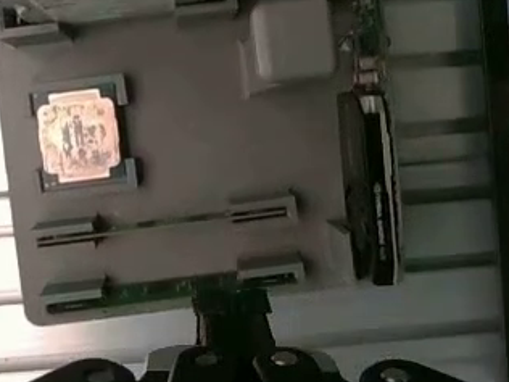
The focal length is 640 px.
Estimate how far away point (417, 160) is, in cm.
37.4
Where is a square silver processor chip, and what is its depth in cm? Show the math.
Position in the image: (78, 128)
Opposite edges: (74, 90), (83, 182)
Span in the image = √((83 - 74)² + (182 - 90)²) = 92 px
Actual span ≈ 5.1 cm
Distance from the camera = focal length × actual span / span in the image = 640 × 5.1 / 92 = 35.5 cm
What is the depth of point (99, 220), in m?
0.358
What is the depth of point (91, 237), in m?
0.344
